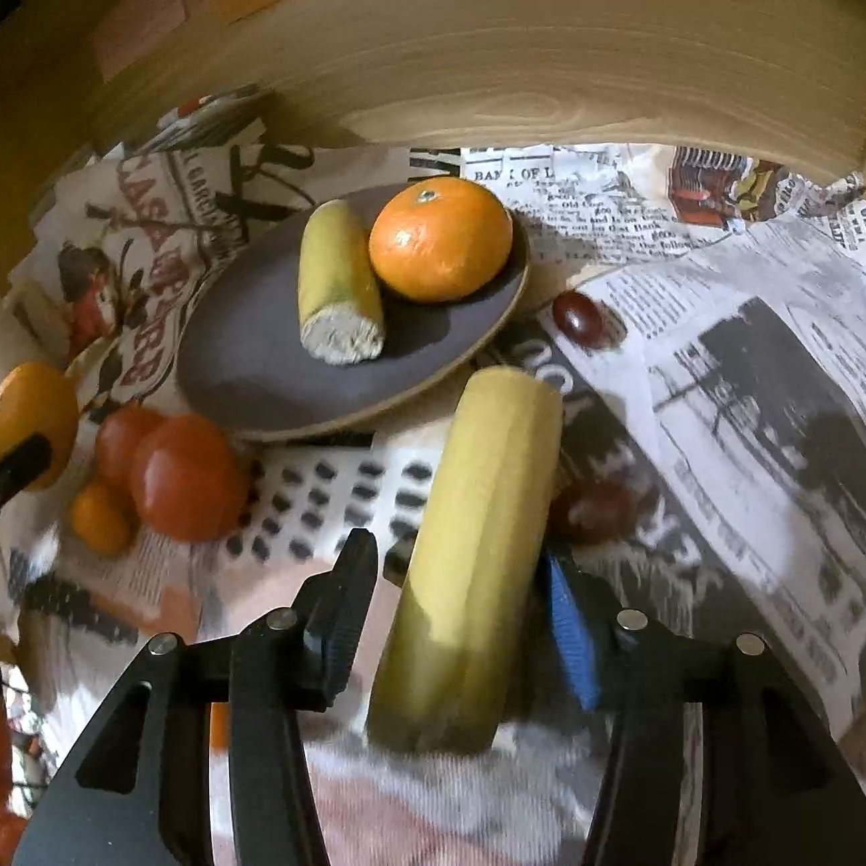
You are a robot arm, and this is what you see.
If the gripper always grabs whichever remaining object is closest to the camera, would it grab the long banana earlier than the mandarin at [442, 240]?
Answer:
yes
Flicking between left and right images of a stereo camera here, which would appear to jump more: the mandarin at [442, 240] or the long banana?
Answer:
the long banana
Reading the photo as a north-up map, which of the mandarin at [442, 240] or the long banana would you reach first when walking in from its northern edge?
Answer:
the mandarin
